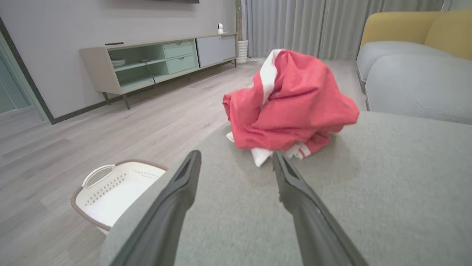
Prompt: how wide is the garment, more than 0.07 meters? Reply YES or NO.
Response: YES

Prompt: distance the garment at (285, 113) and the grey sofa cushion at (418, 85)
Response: The garment at (285, 113) and the grey sofa cushion at (418, 85) sit about 0.733 meters from each other.

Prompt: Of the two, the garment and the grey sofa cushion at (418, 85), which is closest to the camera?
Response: Between the garment and the grey sofa cushion at (418, 85), the lens is nearest to the garment.

